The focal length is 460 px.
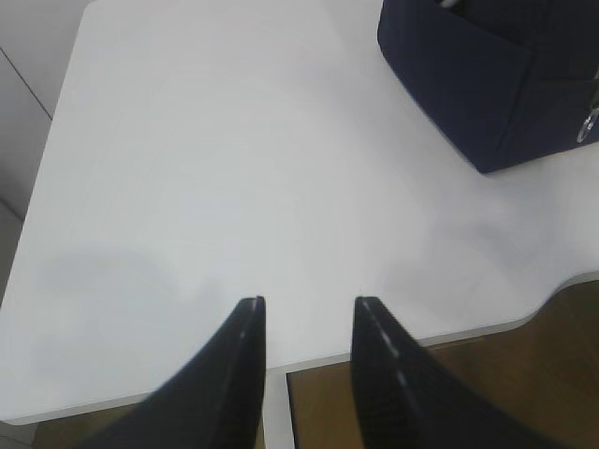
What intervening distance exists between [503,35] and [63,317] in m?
0.392

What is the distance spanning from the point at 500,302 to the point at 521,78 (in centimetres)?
15.9

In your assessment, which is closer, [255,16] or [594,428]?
[255,16]

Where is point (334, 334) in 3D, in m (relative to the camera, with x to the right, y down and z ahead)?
(0.025, 0.091, 0.338)

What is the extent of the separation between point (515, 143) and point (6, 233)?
79.5 cm

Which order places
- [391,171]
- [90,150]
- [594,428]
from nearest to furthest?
[391,171], [90,150], [594,428]

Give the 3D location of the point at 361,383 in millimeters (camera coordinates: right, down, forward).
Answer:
(14, 39, 104)

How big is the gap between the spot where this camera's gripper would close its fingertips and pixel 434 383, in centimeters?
4.7

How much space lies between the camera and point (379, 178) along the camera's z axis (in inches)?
16.60

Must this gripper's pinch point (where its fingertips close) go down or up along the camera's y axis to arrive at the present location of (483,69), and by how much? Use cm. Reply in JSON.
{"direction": "up", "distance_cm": 14.0}

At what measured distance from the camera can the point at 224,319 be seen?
354mm

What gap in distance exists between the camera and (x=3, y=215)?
798 mm

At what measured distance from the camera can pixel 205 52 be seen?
582 mm

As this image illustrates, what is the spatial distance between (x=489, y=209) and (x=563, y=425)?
2.664 ft

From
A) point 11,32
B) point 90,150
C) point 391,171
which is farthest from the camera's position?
point 11,32

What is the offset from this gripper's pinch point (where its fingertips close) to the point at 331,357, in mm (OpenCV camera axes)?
(19, 71, 211)

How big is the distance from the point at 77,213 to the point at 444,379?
43.2 centimetres

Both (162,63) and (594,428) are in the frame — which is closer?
(162,63)

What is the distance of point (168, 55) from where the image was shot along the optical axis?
58.8 cm

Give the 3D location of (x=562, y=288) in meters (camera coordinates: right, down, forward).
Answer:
(0.194, 0.058, 0.344)

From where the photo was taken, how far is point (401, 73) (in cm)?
48.6

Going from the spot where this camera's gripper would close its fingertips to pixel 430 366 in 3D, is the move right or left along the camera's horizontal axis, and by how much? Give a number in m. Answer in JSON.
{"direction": "right", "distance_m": 0.021}

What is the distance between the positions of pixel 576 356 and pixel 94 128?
105.7 centimetres

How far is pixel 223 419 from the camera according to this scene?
2.63 inches

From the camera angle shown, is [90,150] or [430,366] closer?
[430,366]

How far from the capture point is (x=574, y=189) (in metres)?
0.386

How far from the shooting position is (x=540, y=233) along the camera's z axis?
1.199ft
